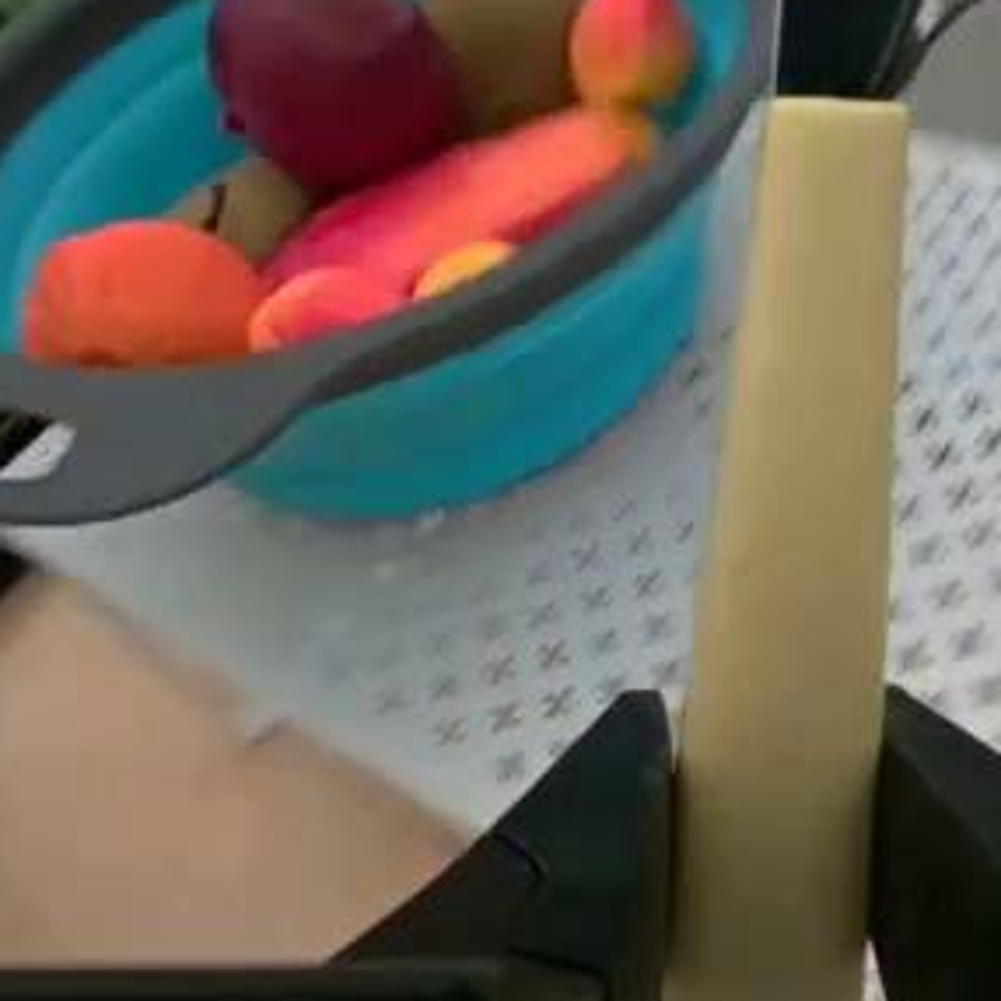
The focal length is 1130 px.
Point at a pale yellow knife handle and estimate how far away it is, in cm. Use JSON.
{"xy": [789, 645], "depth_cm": 9.1}
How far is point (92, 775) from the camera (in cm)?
40.5
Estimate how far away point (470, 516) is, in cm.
25.9
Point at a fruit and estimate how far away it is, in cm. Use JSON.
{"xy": [141, 288], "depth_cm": 19.7}
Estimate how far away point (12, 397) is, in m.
0.18
